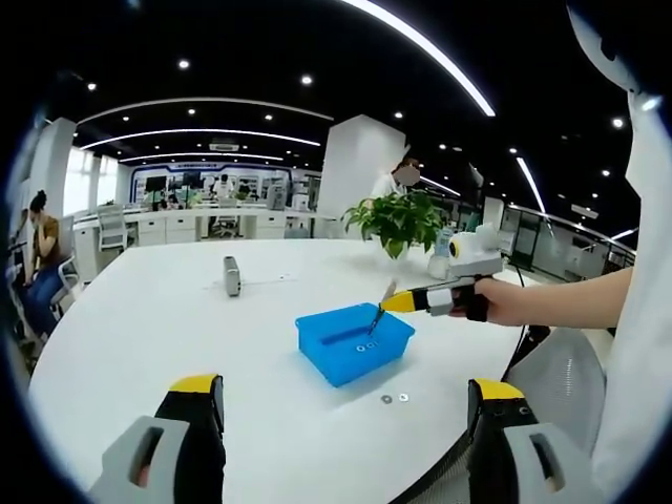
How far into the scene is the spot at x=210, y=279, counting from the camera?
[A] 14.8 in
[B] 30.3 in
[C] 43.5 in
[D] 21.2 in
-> D
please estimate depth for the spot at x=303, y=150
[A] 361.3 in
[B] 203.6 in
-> B
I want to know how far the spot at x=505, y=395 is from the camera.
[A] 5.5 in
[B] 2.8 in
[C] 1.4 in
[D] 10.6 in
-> B
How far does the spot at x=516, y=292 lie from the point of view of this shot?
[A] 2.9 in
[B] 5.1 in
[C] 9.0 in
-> C
